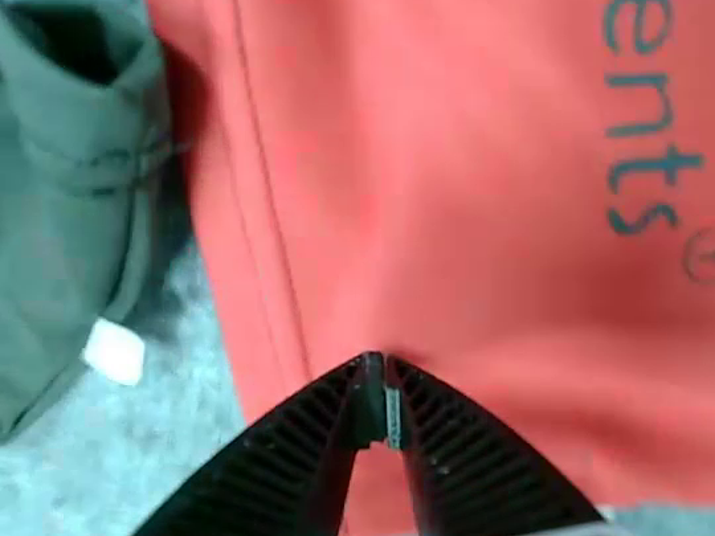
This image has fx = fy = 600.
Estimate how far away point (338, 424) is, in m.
0.103
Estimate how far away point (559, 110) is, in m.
0.107
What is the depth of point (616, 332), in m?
0.123
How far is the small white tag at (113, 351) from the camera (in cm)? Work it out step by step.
Real size ≈ 1.3 cm
Edges: (88, 341), (142, 363)
Size in pixels = √((142 - 88)² + (363 - 341)²) = 58 px
Distance = focal length · real size / size in pixels = 600 · 1.3 / 58 = 13.4 cm
